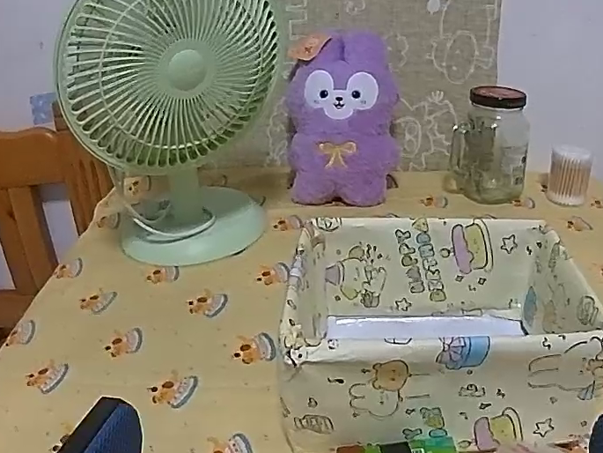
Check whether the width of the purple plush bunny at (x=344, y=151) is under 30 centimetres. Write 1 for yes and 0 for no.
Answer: 1
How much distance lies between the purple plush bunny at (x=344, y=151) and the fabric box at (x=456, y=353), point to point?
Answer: 40 centimetres
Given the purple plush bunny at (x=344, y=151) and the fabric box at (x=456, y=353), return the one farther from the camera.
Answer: The purple plush bunny
